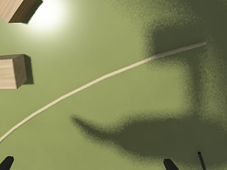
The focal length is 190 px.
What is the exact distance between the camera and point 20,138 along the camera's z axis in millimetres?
217

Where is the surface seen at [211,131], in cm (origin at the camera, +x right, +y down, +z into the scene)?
(14.4, 6.9, 24.2)

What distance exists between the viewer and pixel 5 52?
180 millimetres

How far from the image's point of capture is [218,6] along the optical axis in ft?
0.608

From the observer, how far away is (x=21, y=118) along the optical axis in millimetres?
207

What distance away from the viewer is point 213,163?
267mm

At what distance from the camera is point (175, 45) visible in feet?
0.642

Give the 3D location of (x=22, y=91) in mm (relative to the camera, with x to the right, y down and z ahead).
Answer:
(-105, 9, 196)

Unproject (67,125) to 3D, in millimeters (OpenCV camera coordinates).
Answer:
(-55, 50, 215)

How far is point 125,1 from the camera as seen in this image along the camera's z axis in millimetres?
175

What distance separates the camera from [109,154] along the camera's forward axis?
0.235 meters

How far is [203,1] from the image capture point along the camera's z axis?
0.182 meters
